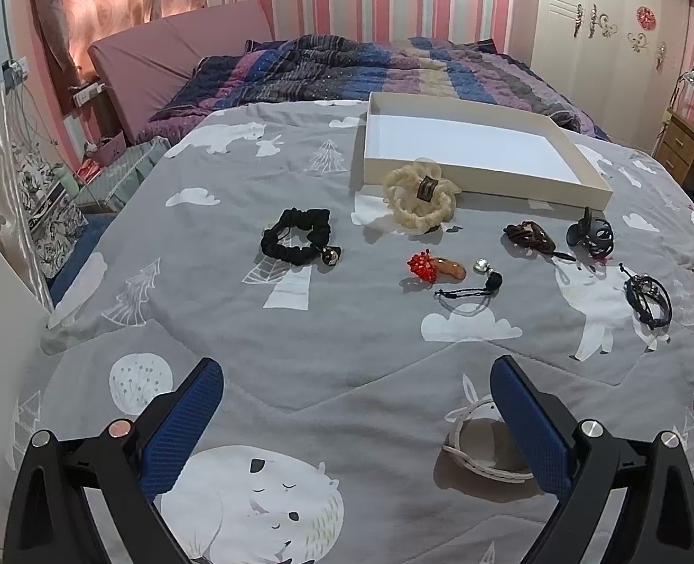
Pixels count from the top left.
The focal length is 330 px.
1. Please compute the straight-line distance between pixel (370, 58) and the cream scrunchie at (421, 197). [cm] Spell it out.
one hundred sixty-four centimetres
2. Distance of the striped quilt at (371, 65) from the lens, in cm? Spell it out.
one hundred forty-nine centimetres
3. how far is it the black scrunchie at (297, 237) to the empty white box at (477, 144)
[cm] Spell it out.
thirty-one centimetres
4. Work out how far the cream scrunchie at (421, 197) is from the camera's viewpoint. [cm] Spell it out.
thirty-one centimetres
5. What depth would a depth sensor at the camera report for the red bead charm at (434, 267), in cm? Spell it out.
twenty-seven centimetres
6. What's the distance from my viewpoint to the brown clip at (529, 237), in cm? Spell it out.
twenty-nine centimetres
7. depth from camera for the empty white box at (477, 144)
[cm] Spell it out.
forty-three centimetres
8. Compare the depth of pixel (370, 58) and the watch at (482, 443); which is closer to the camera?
the watch at (482, 443)
